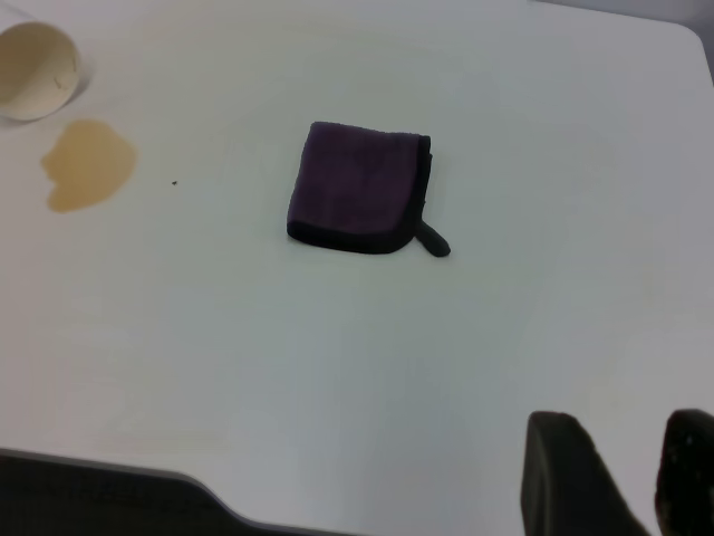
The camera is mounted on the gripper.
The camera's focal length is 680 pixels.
[request] how far the surface at (468, 342) from the surface at (579, 147)
1. 24.5 cm
2. 40.3 cm
3. 109.0 cm
4. 66.3 cm
[reply] 1. 24.5 cm
[request] how far the surface at (40, 141) from the surface at (336, 343)
1. 53.1 cm
2. 31.9 cm
[reply] 2. 31.9 cm
[request] how far the surface at (334, 385) from the surface at (199, 212)
1. 38.9 cm
2. 13.3 cm
3. 27.2 cm
4. 19.1 cm
[reply] 4. 19.1 cm
